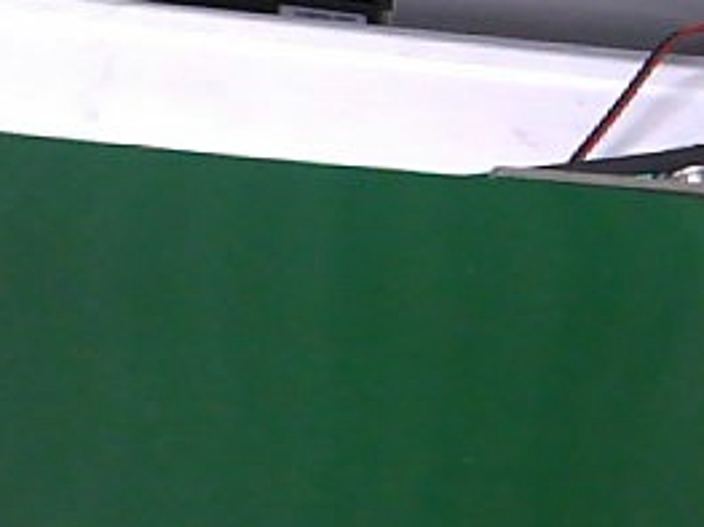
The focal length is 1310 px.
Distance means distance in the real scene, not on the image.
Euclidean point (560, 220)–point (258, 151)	16.0 centimeters
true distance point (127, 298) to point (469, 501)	10.8 centimeters
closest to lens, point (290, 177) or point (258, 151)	point (290, 177)
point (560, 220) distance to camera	38.5 centimeters
